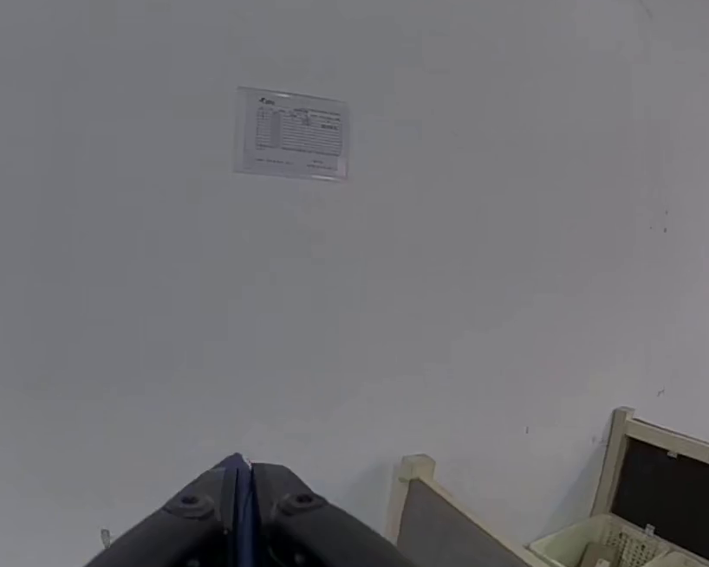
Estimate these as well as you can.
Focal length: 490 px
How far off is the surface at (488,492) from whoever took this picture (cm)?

118.4 cm.

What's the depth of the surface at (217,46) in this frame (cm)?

81.0 cm.

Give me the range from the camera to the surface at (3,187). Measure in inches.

26.2 in.

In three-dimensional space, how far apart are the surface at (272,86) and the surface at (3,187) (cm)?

52.3 cm.

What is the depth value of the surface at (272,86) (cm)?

86.4 cm.

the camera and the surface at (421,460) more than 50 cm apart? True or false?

True.

